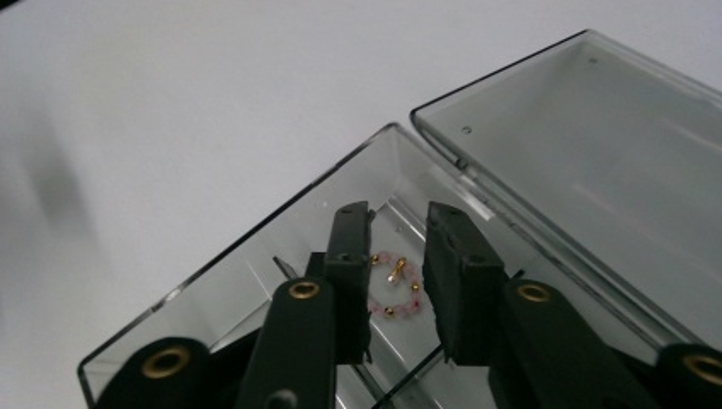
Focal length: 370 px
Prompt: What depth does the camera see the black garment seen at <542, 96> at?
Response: not in view

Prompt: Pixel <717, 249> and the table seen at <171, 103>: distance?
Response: about 27.0 cm

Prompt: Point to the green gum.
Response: not found

